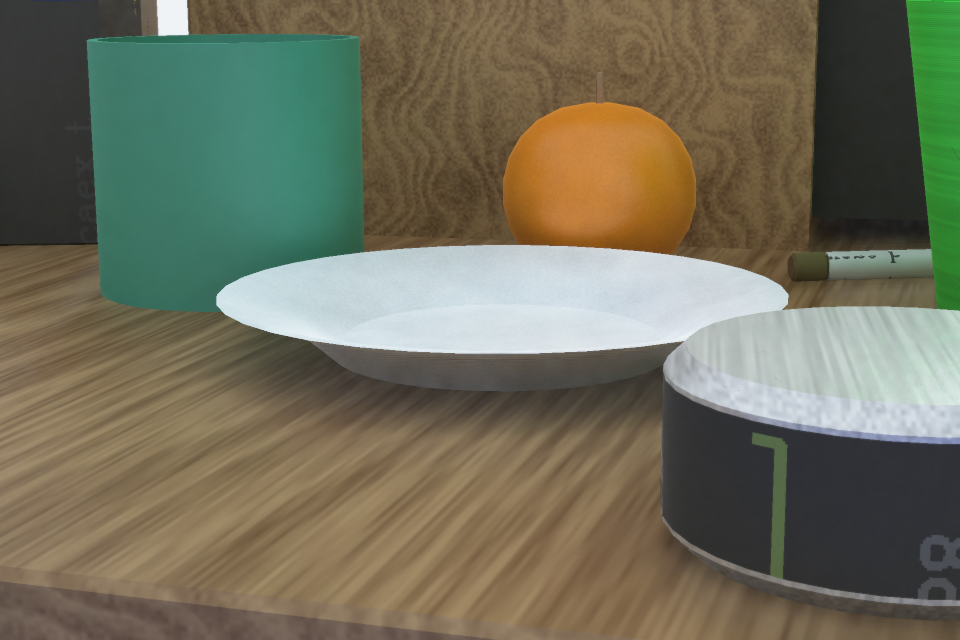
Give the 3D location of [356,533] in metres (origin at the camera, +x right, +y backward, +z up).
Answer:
(-0.023, -0.297, -0.039)

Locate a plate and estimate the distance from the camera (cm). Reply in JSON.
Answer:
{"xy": [498, 312], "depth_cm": 47.4}

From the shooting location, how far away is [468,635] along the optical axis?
255 mm

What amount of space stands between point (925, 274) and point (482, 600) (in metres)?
0.32

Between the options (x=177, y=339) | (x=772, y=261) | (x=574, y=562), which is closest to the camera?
(x=574, y=562)

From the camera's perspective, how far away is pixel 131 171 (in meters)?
0.50

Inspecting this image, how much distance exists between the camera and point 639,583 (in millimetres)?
272

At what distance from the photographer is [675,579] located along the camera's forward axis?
0.27 meters

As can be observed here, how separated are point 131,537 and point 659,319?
0.20 meters

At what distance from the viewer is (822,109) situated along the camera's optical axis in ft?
1.99

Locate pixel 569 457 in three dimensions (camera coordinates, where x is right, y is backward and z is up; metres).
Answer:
(0.019, -0.344, -0.029)

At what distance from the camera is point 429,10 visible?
621 millimetres

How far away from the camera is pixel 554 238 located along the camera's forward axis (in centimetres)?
51.8

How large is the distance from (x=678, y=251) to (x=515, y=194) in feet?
0.33

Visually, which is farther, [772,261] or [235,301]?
[772,261]

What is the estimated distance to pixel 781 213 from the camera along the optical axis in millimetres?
601

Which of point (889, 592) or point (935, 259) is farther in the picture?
point (935, 259)

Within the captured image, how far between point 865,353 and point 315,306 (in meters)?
0.21
